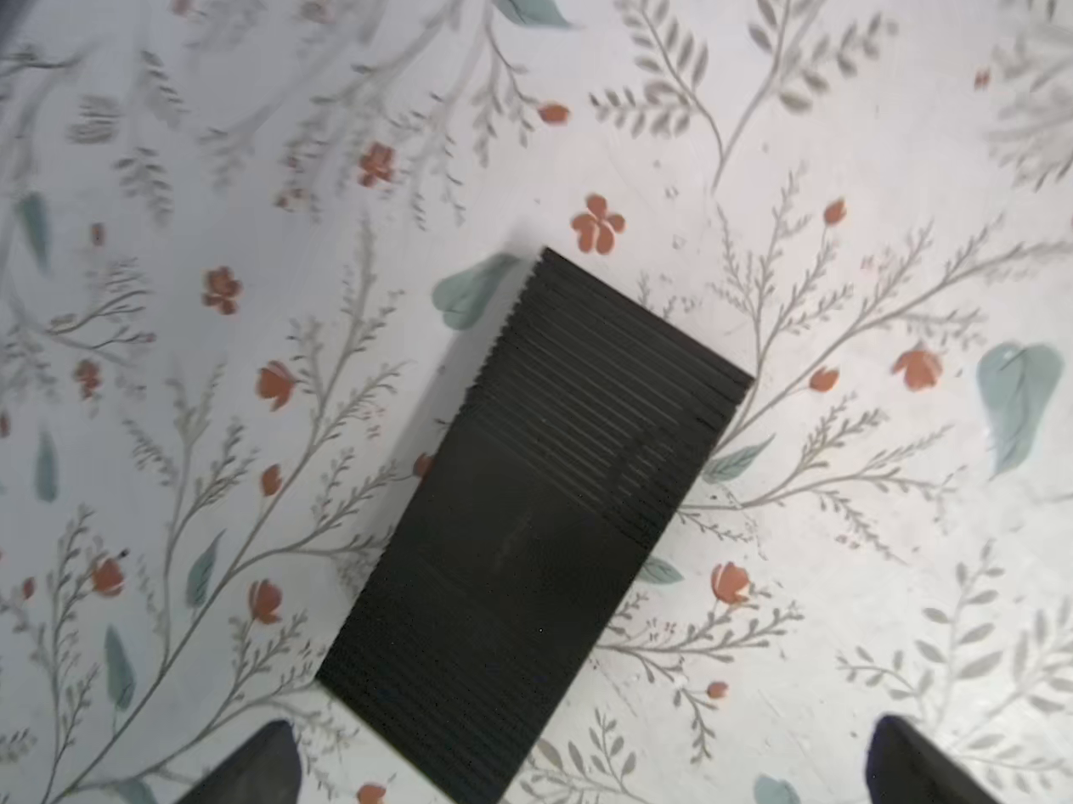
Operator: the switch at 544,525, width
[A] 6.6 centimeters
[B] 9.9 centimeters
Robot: A
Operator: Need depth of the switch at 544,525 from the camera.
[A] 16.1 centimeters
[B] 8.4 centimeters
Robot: A
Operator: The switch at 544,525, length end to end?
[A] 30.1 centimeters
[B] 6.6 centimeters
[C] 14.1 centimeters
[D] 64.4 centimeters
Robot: C
